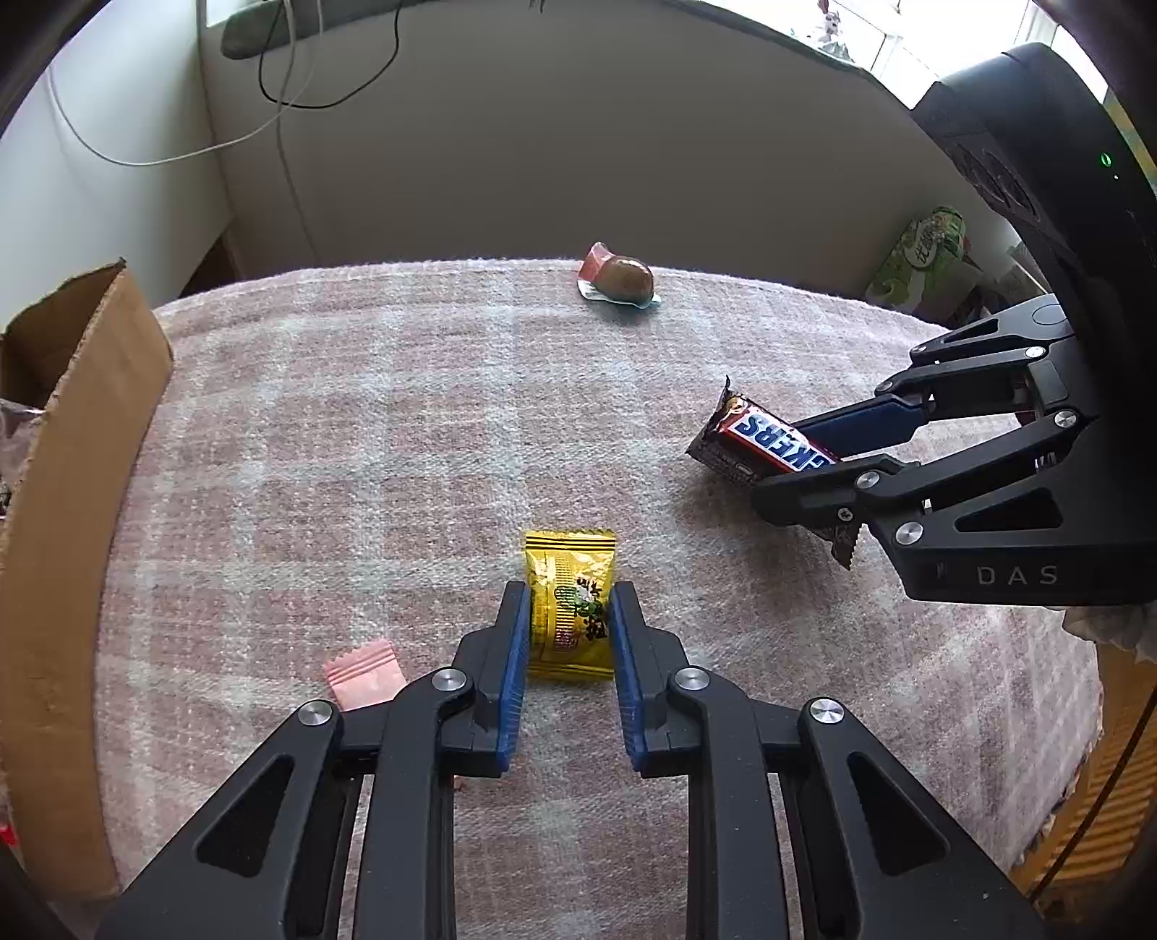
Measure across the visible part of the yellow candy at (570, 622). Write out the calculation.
Actual size ≈ 4.4 cm
Endpoints: (570, 531), (570, 679)
Apparent size = 679 - 531 = 148 px
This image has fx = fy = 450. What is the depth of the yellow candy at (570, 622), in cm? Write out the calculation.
Depth = focal length × actual size / apparent size = 450 × 4.4 / 148 = 13.4 cm
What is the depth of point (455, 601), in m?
0.127
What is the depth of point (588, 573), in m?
0.124
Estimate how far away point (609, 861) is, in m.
0.093
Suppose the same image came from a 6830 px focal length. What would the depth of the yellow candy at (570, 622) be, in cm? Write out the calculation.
Depth = focal length × actual size / apparent size = 6830 × 4.4 / 148 = 203.1 cm
